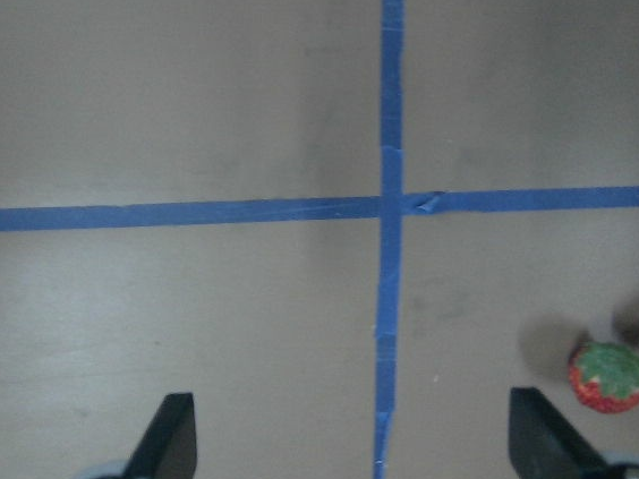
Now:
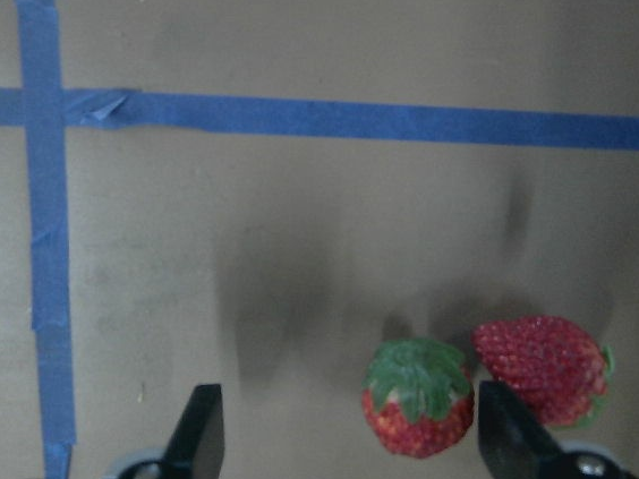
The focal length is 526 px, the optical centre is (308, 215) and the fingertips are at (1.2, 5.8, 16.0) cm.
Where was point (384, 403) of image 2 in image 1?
[588, 381]
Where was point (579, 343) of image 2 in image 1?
out of view
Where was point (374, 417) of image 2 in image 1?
[578, 384]
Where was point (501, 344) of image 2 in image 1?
out of view
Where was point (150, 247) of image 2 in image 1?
[447, 283]
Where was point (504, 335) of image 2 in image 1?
out of view
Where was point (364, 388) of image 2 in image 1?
[574, 366]
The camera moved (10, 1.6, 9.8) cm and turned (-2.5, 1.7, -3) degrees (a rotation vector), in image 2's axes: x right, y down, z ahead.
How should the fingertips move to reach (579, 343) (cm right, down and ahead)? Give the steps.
Same point in image 1: out of view, so can't triangulate
Depth by eye ~ 14.6 cm
Right of the camera = (x - centre x) * depth / focal length = (579 - 308) * 14.6 / 526 = 7.5 cm
Down from the camera = (y - centre y) * depth / focal length = (343 - 215) * 14.6 / 526 = 3.6 cm
Offset = (right, down, depth) - fingertips = (7.5, 3.6, 14.6) - (1.2, 5.8, 16.0) = (6.3, -2.2, -1.4) cm
Between the fingers? no
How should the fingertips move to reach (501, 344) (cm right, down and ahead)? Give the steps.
Same point in image 1: out of view, so can't triangulate
Depth by eye ~ 15.3 cm
Right of the camera = (x - centre x) * depth / focal length = (501 - 308) * 15.3 / 526 = 5.6 cm
Down from the camera = (y - centre y) * depth / focal length = (344 - 215) * 15.3 / 526 = 3.8 cm
Offset = (right, down, depth) - fingertips = (5.6, 3.8, 15.3) - (1.2, 5.8, 16.0) = (4.4, -2.0, -0.7) cm
Between the fingers? no
